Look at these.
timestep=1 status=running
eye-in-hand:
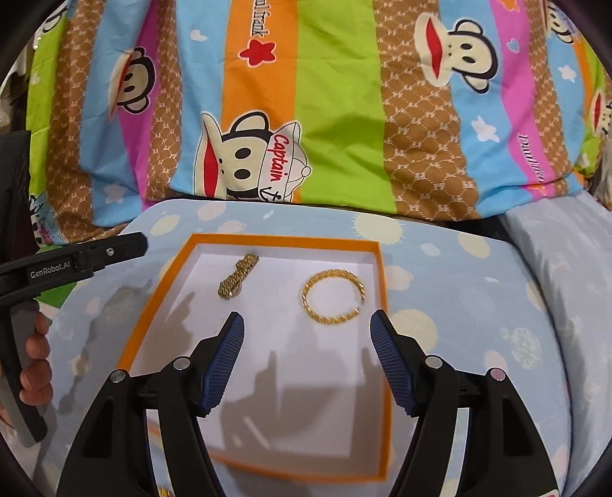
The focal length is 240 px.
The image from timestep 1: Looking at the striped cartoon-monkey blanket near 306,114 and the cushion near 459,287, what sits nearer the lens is the cushion.
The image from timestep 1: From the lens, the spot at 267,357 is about 180 mm away.
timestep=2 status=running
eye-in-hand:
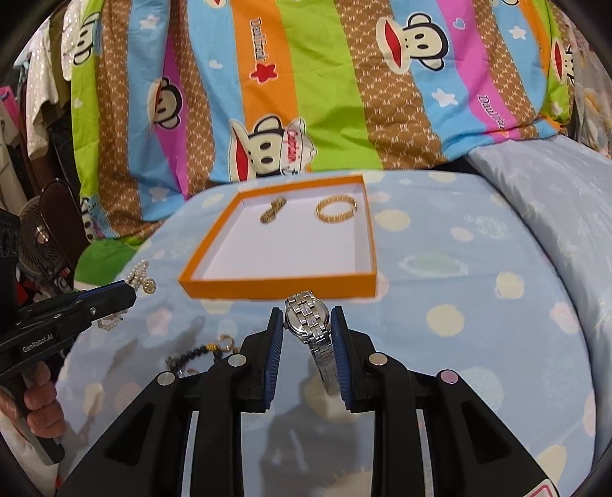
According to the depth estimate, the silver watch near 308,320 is 122 mm from the camera.
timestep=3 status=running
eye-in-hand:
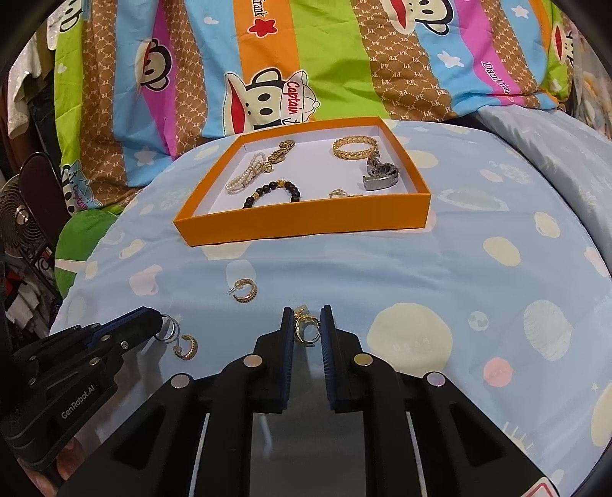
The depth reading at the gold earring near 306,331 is 133 mm.
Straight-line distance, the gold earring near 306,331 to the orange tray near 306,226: 78 mm.
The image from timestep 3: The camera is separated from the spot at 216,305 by 157 mm.
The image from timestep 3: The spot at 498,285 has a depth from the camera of 121 mm.
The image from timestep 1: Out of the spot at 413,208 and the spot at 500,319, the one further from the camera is the spot at 413,208.
